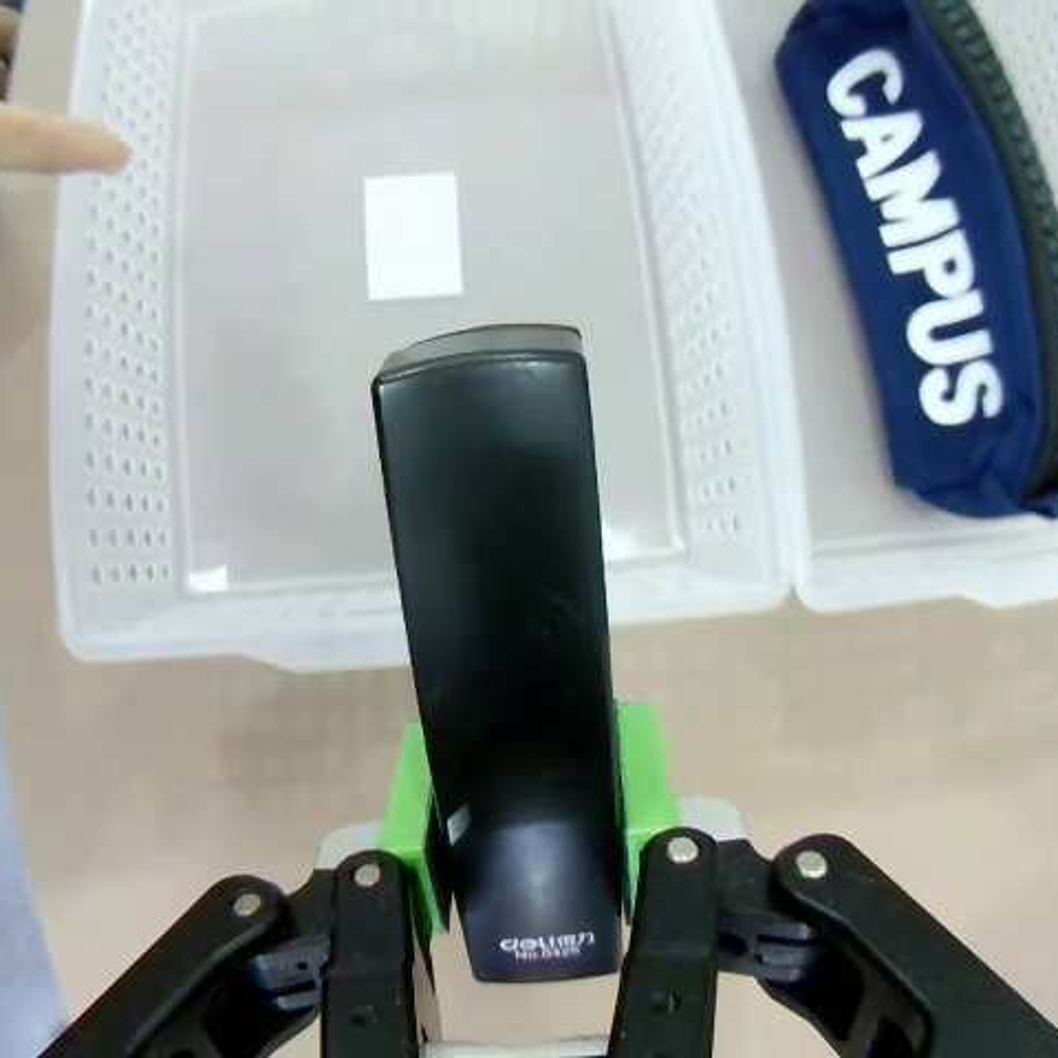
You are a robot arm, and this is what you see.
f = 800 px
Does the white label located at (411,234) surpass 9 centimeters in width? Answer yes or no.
no
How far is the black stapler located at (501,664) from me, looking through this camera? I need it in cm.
10.5 centimeters
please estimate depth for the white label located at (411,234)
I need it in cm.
29.1 centimeters
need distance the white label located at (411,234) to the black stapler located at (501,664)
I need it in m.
0.230 meters
